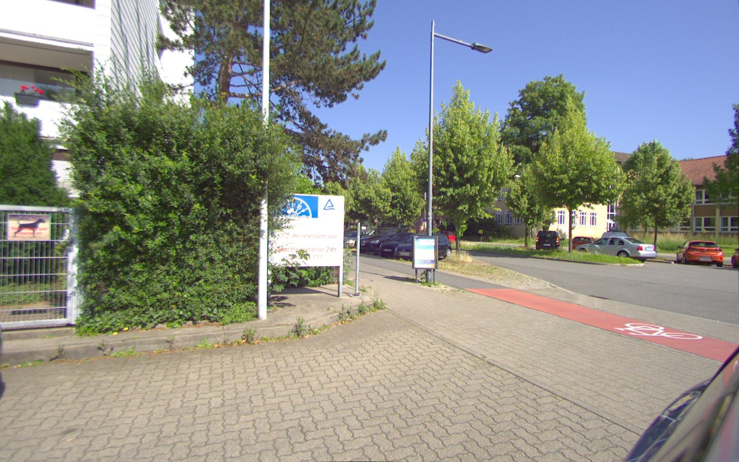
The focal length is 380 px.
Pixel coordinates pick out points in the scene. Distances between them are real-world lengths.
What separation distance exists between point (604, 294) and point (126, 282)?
37.4ft

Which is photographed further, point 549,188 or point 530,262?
point 549,188

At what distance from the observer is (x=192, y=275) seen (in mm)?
5192

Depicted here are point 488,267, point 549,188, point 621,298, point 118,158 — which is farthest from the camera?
point 549,188

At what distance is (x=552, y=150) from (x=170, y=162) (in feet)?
70.9

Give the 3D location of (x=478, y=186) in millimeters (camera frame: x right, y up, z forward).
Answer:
(5124, 1746, 17229)

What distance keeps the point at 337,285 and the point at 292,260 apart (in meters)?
2.19

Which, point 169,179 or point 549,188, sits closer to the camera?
point 169,179

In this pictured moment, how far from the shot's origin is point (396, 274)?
12793 mm

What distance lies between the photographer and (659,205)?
23941mm

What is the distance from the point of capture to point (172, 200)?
15.5 feet

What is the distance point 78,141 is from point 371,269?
10.7 metres

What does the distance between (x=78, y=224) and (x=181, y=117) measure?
6.12ft

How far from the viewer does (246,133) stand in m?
5.11

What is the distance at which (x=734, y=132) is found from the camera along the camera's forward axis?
3526 cm

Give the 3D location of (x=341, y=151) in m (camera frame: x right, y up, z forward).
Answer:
(-0.88, 2.80, 14.86)

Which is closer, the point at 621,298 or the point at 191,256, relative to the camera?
the point at 191,256

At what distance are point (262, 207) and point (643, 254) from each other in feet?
74.4

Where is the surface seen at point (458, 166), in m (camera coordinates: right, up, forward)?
(4.37, 2.71, 17.81)

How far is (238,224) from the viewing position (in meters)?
5.41

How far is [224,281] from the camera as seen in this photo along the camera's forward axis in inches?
211

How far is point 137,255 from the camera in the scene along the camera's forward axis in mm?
4923

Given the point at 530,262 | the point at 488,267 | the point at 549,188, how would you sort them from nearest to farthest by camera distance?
1. the point at 488,267
2. the point at 530,262
3. the point at 549,188
